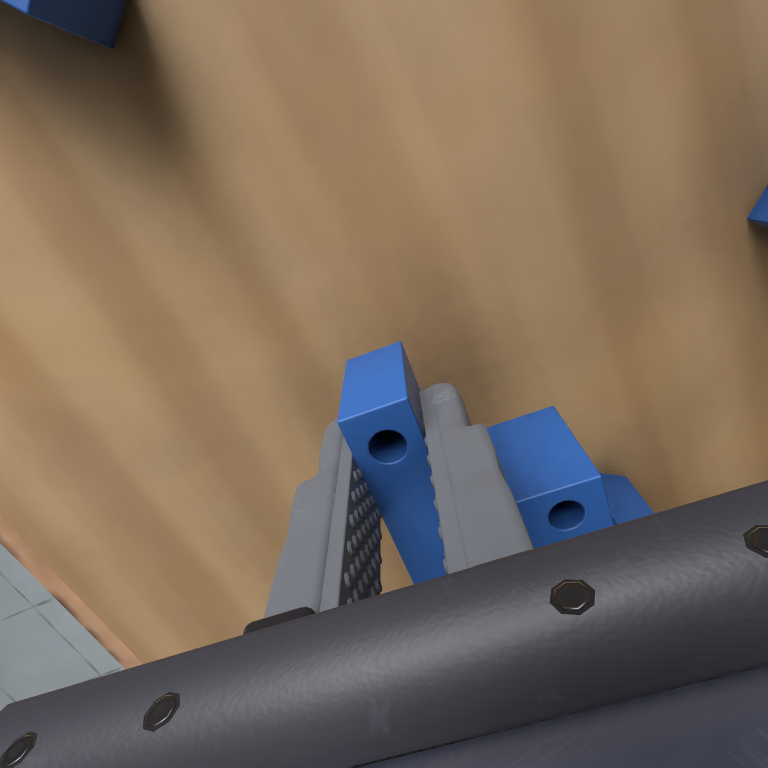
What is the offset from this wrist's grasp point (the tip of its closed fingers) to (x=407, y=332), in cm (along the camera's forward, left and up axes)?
(2.7, -0.4, 3.1)

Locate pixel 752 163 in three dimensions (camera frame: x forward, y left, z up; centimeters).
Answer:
(16.3, -11.4, 6.8)

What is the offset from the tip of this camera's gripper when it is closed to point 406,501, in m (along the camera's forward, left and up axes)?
(-0.021, -0.001, -0.017)

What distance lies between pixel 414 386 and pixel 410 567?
5.0 cm

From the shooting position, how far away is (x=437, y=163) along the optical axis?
0.16 m

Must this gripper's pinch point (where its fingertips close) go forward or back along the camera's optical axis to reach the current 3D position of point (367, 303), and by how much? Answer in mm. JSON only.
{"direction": "forward", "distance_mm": 23}

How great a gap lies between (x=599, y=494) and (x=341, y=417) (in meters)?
0.07

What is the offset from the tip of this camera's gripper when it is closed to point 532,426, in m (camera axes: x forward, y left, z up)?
(0.006, -0.041, 0.000)

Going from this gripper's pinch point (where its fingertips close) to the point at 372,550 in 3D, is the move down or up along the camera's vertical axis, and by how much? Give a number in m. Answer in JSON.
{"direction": "down", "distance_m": 0.024}

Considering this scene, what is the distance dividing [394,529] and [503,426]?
0.172 ft

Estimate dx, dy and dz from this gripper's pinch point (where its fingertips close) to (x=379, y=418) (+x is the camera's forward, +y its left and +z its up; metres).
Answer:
(-0.031, 0.006, 0.005)

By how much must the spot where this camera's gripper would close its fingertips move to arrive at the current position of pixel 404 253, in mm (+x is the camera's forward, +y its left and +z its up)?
(17, -2, 56)

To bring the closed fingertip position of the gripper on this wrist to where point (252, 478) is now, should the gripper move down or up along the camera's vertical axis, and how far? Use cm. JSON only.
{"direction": "down", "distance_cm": 2.3}

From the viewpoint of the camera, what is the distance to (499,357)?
187 mm

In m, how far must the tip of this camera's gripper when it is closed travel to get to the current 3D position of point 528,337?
0.06

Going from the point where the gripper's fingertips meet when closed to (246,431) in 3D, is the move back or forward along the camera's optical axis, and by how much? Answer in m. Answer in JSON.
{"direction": "forward", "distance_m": 0.042}

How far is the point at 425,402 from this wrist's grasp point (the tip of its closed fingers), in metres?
0.02

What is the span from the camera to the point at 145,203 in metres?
0.17

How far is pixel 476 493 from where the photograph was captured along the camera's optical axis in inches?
3.86

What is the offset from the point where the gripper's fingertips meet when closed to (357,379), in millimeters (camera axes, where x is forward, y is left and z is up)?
(-12, 12, 15)
